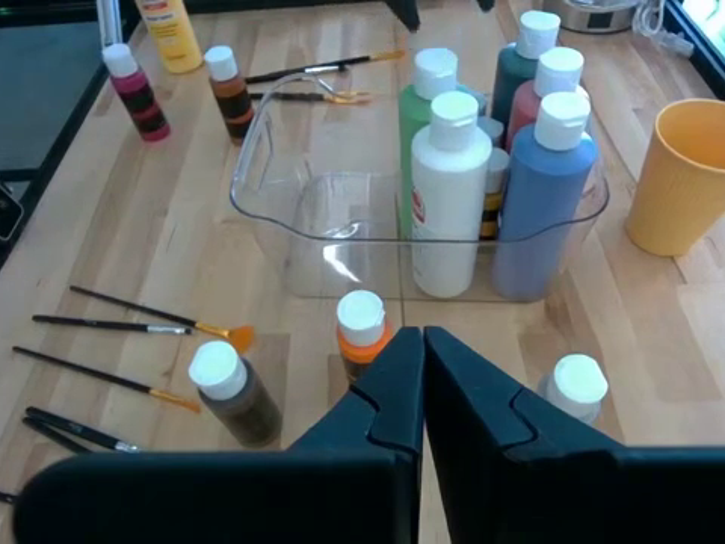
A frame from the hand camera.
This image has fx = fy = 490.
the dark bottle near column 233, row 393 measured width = 3.0 cm
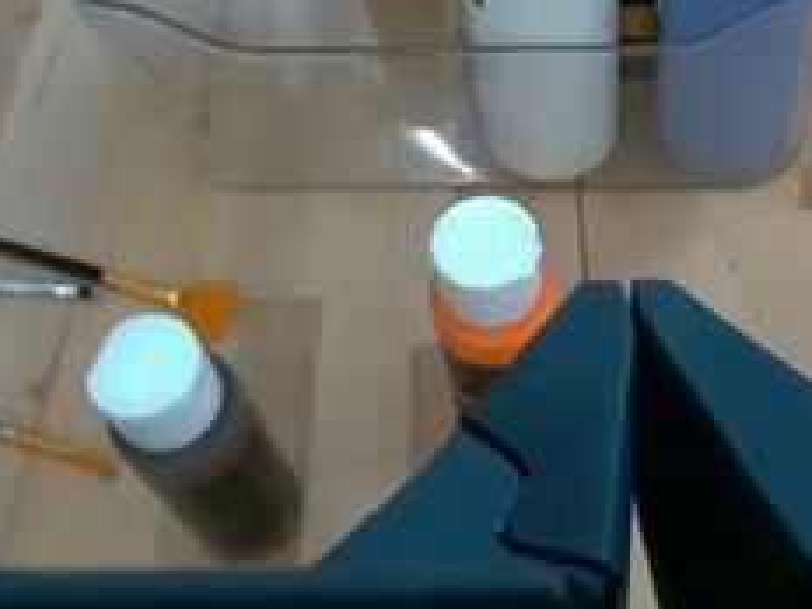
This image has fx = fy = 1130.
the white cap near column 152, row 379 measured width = 3.2 cm
